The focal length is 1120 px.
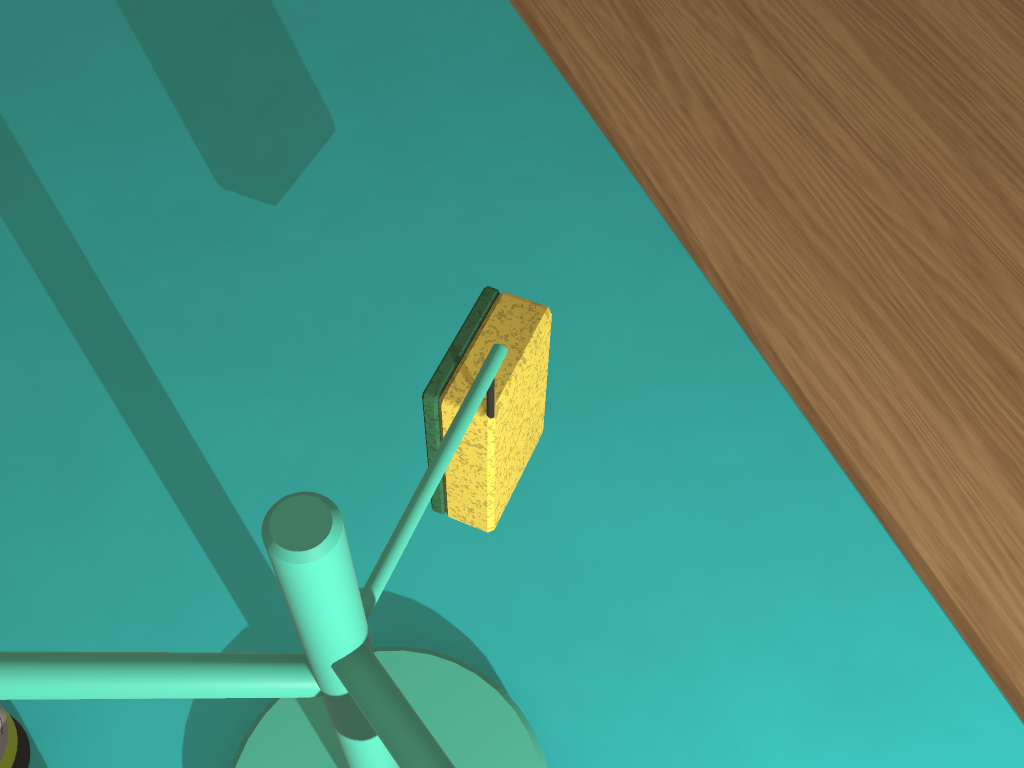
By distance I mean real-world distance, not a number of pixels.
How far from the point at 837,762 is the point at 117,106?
0.55 meters

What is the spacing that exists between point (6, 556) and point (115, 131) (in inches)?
11.16

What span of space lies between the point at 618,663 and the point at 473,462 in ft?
0.47

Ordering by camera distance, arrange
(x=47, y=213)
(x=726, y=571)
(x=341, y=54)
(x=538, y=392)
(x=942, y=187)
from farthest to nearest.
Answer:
(x=942, y=187) → (x=341, y=54) → (x=47, y=213) → (x=726, y=571) → (x=538, y=392)

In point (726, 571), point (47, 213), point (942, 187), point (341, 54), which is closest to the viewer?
point (726, 571)

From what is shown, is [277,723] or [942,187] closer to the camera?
[277,723]

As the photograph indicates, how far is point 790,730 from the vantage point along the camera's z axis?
1.581 ft

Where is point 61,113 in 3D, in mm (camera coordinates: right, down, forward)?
(-277, -167, 690)

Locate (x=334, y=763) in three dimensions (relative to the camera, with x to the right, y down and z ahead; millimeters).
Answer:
(-72, 155, 458)

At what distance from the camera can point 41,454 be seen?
55.4 centimetres

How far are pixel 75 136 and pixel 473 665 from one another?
41.2cm

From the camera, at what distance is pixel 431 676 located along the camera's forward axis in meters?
0.48

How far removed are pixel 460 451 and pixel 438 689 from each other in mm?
125

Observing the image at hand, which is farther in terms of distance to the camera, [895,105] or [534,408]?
[895,105]

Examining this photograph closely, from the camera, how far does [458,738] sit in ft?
1.52

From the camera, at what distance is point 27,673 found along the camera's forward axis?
29.6cm

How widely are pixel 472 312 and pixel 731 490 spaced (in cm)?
19.9

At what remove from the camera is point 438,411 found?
39.6cm

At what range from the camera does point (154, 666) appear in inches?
12.07

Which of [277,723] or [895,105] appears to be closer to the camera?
[277,723]

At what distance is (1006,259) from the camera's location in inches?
56.71

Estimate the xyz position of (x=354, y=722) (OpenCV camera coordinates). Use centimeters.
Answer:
(-4.7, 10.1, 33.6)

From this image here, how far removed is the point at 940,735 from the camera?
482 mm
